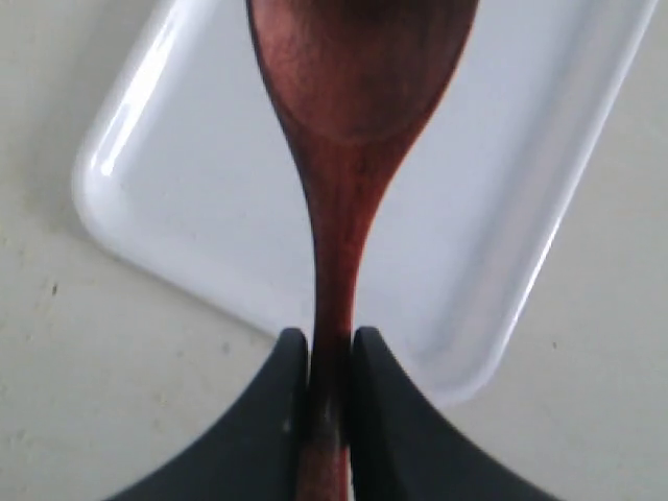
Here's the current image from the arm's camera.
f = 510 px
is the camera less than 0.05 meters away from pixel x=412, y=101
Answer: no
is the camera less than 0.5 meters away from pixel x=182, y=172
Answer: yes
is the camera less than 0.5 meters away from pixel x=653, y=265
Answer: yes
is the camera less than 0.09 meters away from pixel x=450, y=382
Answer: no
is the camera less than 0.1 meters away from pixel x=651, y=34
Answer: no
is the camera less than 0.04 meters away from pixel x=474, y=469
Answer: no
